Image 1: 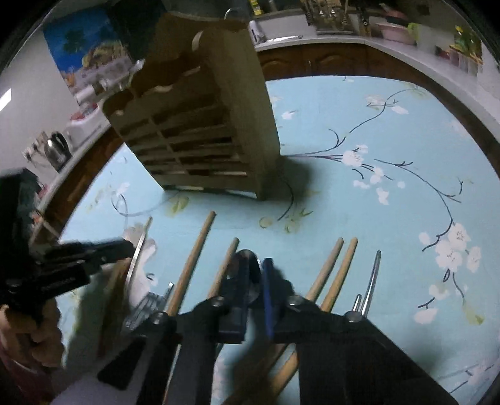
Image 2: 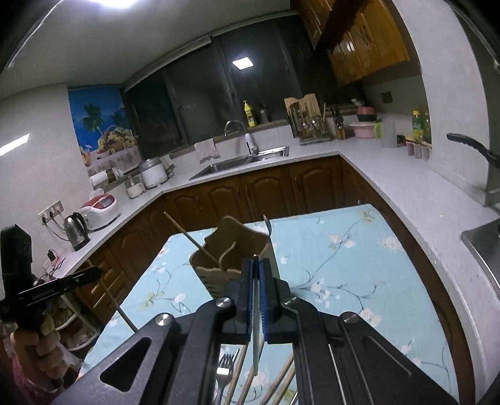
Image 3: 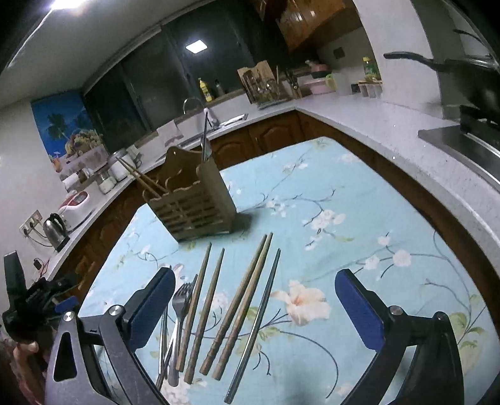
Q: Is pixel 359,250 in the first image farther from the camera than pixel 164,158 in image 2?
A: nope
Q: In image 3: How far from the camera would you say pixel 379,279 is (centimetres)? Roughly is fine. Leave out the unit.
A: 17
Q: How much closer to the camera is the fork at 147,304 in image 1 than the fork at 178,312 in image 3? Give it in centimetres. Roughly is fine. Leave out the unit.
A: 11
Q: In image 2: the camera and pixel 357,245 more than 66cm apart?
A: nope
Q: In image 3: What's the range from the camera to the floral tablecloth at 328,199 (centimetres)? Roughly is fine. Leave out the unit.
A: 33
